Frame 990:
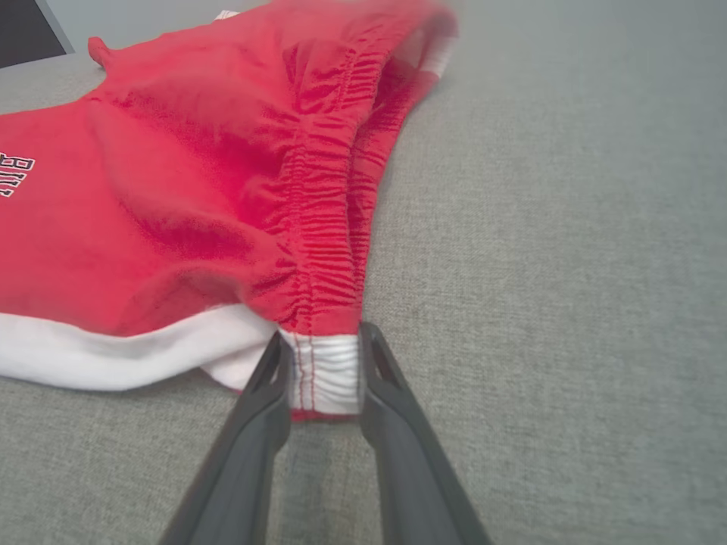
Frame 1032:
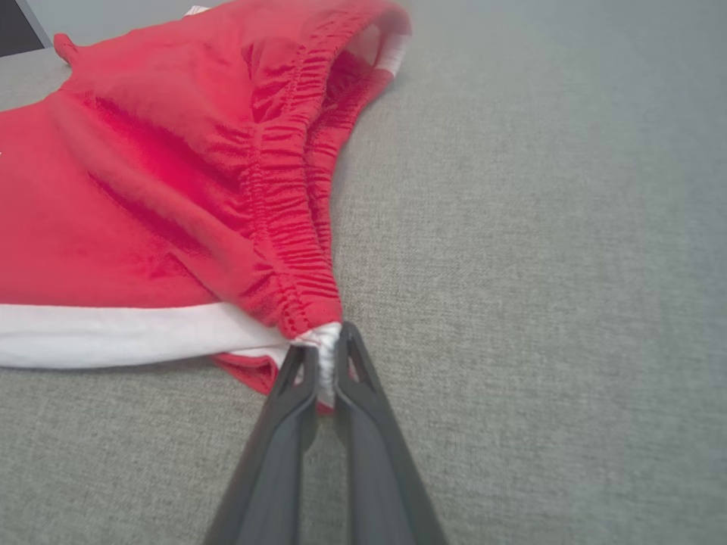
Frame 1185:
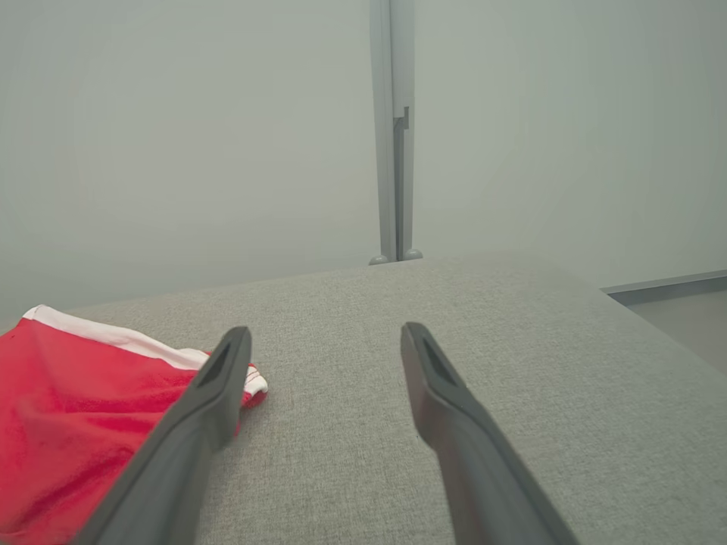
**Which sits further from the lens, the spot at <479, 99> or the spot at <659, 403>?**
The spot at <479, 99>

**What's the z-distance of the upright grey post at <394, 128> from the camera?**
64.2 cm

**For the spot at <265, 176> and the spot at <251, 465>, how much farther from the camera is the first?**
41.0 cm

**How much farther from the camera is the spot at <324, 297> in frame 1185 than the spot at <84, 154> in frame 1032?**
24.2 cm

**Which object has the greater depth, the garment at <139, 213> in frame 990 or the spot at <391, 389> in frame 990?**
The garment at <139, 213> in frame 990

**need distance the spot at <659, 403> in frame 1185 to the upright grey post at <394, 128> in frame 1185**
52.5 cm

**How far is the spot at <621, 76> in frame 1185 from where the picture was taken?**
66.4 cm

